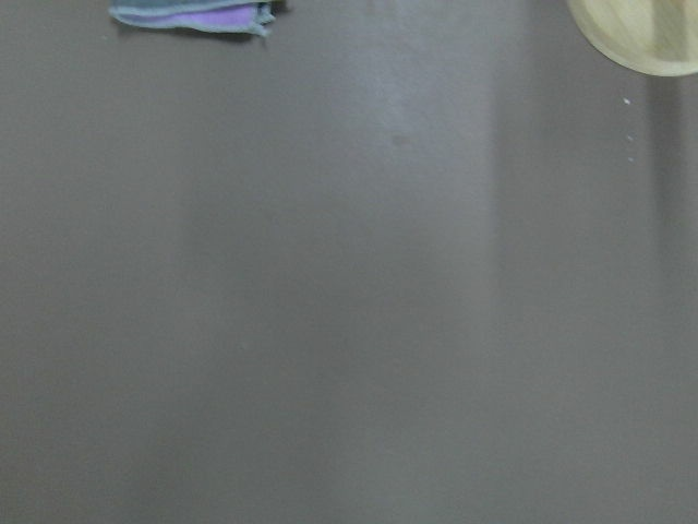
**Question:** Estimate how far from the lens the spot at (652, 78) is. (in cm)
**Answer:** 38.7cm.

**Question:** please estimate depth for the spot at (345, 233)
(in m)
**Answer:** 0.366m.

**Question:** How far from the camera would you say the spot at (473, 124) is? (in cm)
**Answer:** 38.0cm.

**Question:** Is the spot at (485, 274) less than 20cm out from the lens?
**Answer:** No.

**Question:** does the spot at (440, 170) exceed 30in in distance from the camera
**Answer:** No.

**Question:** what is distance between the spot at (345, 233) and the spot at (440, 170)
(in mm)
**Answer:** 85mm.

